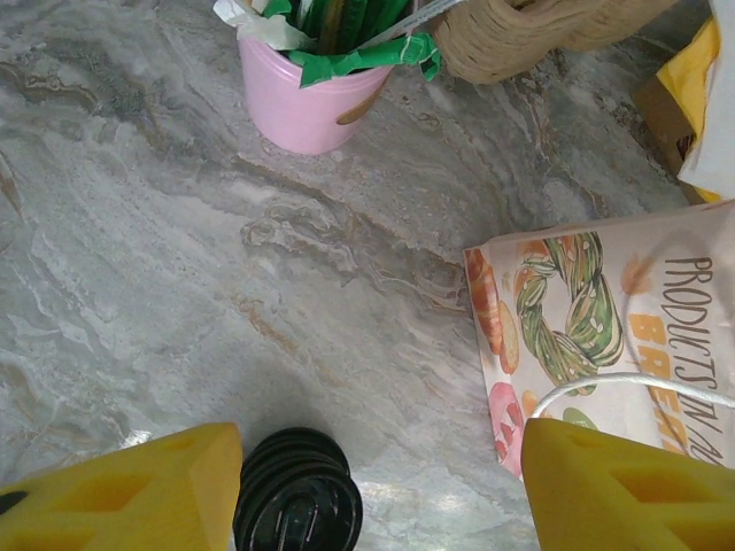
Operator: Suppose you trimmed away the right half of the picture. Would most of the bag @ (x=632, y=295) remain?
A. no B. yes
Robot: A.
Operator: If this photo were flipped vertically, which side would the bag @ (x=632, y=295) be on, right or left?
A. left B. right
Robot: B.
